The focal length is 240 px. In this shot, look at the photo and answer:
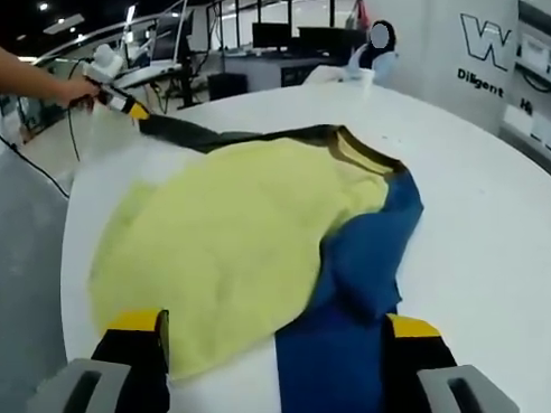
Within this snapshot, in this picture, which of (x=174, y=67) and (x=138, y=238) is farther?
(x=174, y=67)

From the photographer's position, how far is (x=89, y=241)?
22.9cm

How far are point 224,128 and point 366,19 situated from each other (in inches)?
99.58

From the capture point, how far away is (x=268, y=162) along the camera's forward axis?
1.108 feet

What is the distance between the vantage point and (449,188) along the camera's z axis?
306 mm

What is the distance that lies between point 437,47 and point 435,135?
2.206 m

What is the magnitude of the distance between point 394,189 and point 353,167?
75mm

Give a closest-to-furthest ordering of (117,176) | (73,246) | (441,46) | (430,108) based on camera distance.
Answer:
(73,246), (117,176), (430,108), (441,46)

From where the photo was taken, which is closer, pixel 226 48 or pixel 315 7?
pixel 315 7

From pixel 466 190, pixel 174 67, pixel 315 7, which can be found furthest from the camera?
pixel 315 7

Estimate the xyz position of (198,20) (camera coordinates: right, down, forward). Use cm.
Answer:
(-195.5, -483.1, 450.1)

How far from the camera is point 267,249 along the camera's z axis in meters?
0.224

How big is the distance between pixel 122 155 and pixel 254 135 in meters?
0.280

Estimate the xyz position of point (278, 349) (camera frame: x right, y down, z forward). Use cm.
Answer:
(0.3, 10.6, 15.2)

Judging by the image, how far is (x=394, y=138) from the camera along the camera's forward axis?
443 millimetres

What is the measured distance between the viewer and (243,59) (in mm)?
2233

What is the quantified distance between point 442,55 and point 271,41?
200.6 centimetres

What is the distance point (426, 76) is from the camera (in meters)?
1.851

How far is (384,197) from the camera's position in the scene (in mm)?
261

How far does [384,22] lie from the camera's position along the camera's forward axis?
1365 millimetres

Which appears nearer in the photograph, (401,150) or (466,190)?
(466,190)

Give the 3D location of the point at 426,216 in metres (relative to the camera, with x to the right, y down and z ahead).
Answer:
(0.192, 0.013, 0.258)

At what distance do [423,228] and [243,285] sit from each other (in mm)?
214
